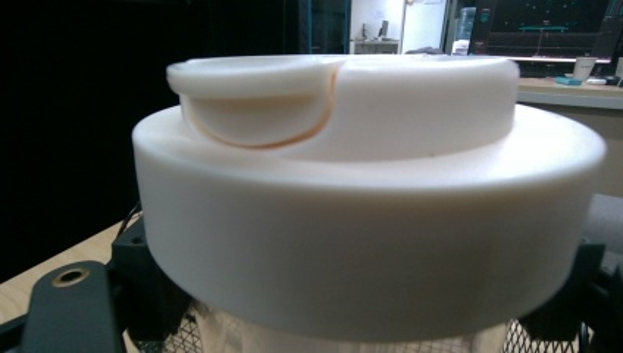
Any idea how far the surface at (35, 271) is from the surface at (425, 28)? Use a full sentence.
Going straight from the surface at (35, 271) to the surface at (425, 28) covers 4.59 meters.
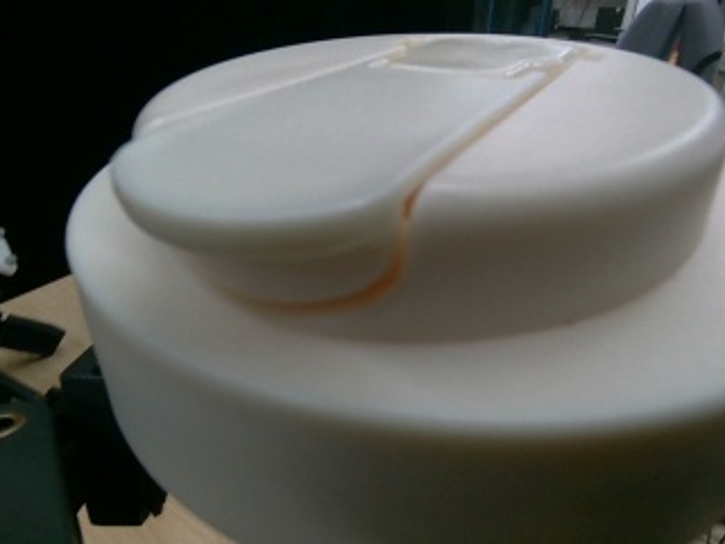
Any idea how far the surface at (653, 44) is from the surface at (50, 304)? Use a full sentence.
Going straight from the surface at (653, 44) to the surface at (50, 304) covers 3.30 meters.
